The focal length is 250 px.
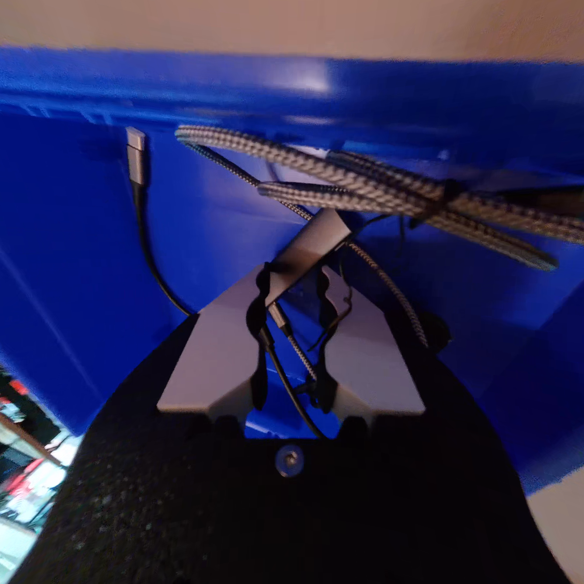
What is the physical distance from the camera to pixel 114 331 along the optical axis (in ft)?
0.62

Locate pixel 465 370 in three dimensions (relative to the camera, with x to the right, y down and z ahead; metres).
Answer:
(0.114, 0.051, 0.161)

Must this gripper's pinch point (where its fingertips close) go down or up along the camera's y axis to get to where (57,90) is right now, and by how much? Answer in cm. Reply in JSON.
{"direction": "up", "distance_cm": 2.2}

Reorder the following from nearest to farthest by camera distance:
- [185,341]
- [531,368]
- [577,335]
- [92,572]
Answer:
[92,572]
[185,341]
[577,335]
[531,368]

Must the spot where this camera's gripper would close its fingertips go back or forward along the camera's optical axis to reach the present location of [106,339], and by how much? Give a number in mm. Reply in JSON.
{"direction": "forward", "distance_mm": 33}

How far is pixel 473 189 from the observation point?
11.1cm

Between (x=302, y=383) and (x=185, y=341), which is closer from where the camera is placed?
(x=185, y=341)

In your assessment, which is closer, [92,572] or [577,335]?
[92,572]

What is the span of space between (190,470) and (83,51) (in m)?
0.07

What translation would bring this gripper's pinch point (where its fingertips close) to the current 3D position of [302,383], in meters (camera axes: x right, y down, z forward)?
(0.009, 0.093, 0.057)

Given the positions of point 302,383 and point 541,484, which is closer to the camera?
point 541,484

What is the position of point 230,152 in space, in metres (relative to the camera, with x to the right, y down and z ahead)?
(-0.034, -0.076, 0.134)

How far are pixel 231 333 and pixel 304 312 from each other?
98mm

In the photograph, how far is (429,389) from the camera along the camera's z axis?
0.224 ft

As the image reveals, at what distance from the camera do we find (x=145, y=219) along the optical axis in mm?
181

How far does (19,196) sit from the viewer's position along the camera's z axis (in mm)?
120

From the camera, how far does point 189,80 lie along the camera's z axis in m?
0.04

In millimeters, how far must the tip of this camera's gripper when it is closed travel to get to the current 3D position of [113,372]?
173

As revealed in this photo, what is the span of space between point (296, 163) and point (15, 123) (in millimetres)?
142

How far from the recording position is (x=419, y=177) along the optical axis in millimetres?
74

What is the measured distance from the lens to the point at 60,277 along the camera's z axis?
0.482 ft

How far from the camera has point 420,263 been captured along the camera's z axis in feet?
0.44

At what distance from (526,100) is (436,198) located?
0.03m

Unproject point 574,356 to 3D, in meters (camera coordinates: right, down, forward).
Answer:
(0.129, 0.029, 0.111)

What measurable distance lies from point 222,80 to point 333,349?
0.07m

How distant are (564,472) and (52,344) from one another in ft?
0.93

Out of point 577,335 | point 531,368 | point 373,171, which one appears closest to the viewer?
point 373,171
